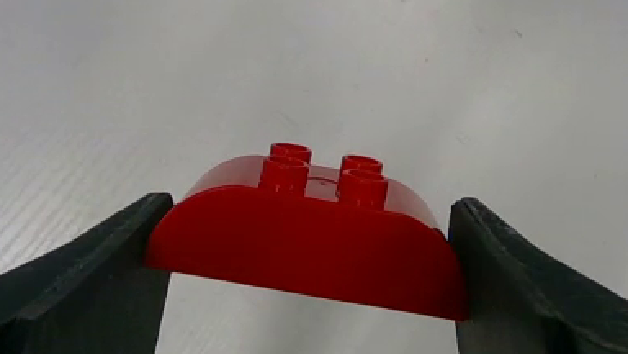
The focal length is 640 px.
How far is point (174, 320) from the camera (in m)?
0.225
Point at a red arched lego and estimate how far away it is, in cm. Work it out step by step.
Position in the image: (282, 223)
Opposite edges: (185, 200), (448, 245)
Size in the image = √((448 - 185)² + (245 - 200)²) = 267 px
Physical size ≈ 4.9 cm
Distance from the camera = focal length × physical size / size in the image = 640 × 4.9 / 267 = 11.7 cm
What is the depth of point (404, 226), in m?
0.117
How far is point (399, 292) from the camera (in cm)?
11.9
